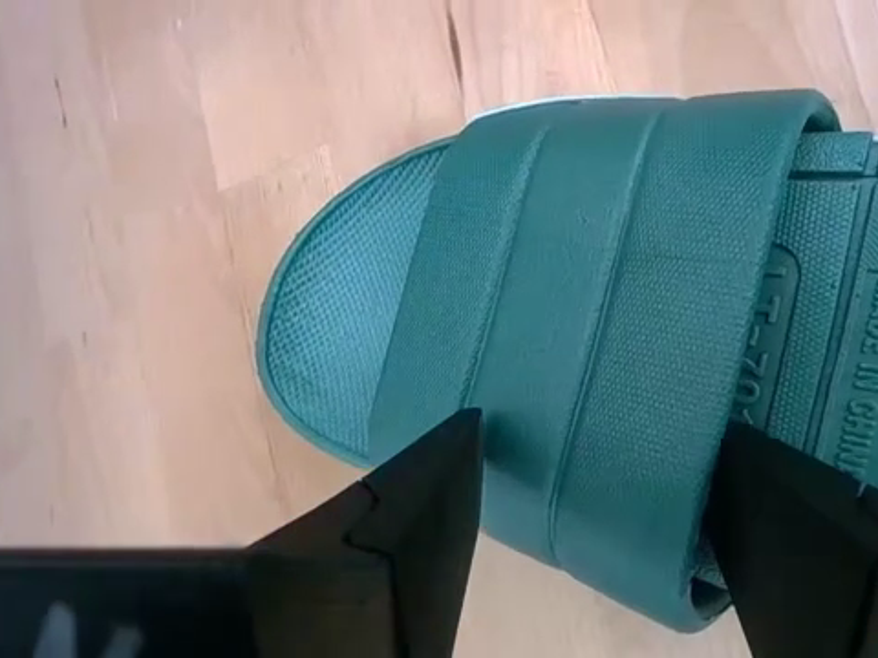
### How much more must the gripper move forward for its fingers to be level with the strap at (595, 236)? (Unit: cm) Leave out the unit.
1.1

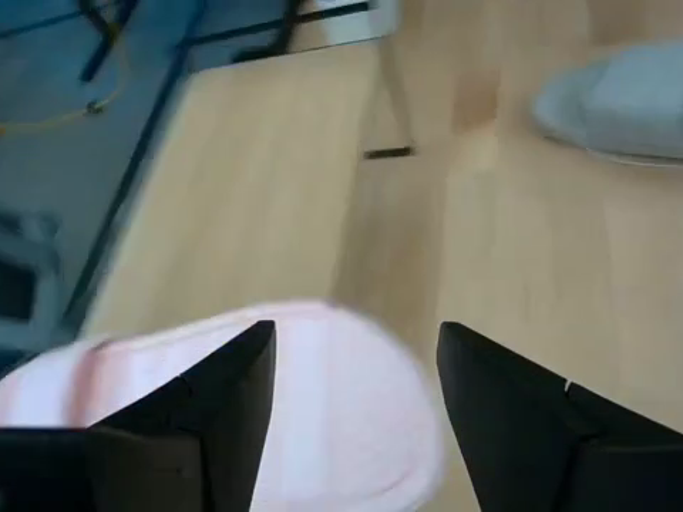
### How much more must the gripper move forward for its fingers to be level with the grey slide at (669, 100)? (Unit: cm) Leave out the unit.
29.3

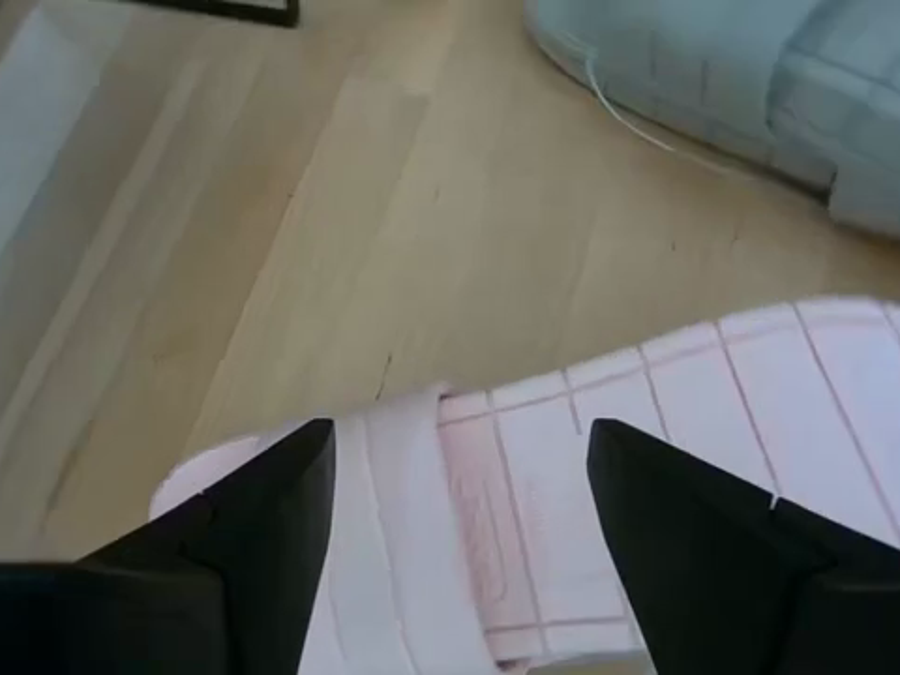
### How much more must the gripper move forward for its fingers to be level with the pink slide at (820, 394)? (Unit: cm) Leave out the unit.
6.4

